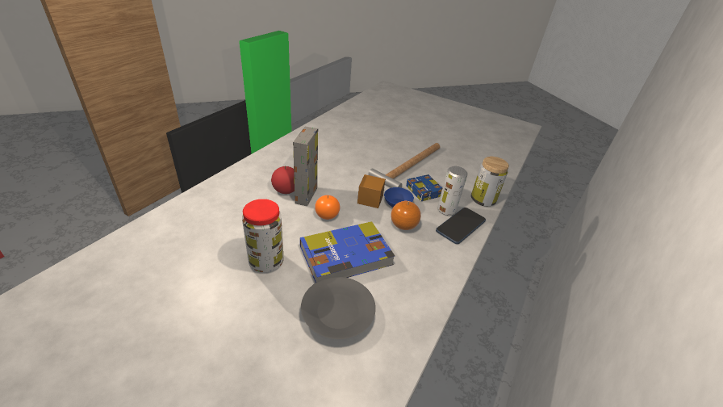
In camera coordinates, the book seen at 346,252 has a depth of 34 in.
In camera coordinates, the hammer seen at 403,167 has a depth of 46 in.
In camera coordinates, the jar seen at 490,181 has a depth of 41 in.
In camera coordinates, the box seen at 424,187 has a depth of 43 in.
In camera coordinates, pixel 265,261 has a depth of 32 in.
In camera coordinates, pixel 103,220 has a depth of 74 in.
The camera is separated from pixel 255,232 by 29 in.
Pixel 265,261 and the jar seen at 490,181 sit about 25 in from each other.
